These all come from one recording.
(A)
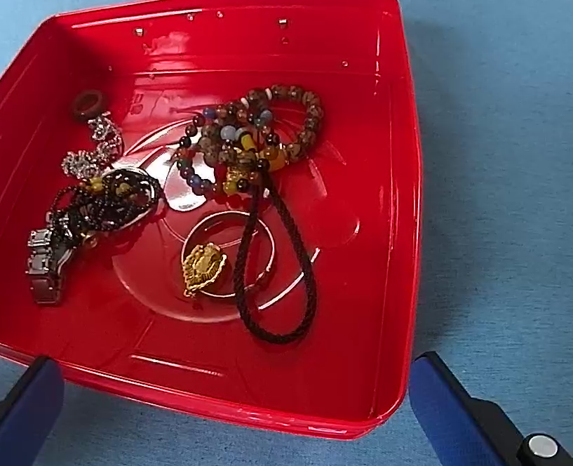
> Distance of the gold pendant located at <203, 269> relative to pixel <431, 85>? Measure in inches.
7.5
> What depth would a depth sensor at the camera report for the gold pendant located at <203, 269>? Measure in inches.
7.9
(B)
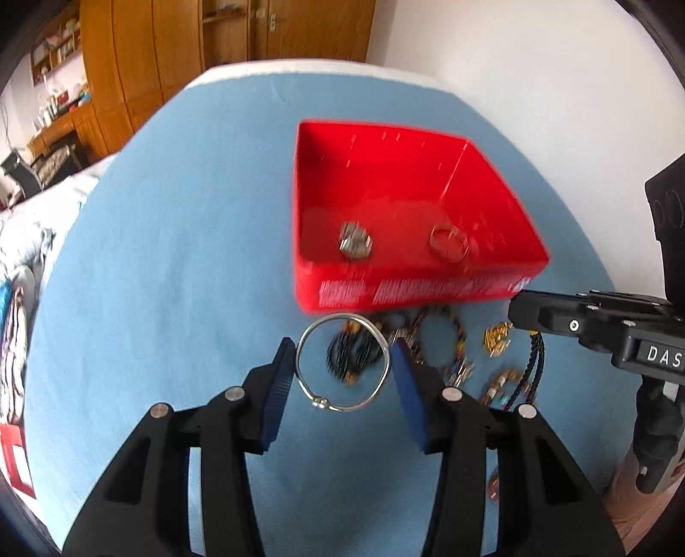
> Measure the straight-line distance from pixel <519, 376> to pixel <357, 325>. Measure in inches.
6.2
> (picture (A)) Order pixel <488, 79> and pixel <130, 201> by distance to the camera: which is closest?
pixel <130, 201>
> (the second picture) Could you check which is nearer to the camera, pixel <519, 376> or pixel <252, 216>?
pixel <519, 376>
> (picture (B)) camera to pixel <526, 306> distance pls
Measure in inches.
4.3
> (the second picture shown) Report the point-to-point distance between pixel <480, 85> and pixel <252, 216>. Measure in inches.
37.6
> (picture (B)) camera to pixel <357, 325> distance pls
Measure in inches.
7.9
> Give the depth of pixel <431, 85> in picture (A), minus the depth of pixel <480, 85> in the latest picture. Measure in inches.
-15.2
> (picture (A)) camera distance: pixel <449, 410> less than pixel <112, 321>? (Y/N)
Y
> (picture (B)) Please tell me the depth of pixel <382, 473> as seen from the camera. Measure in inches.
5.7
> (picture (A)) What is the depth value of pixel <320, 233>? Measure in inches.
8.5
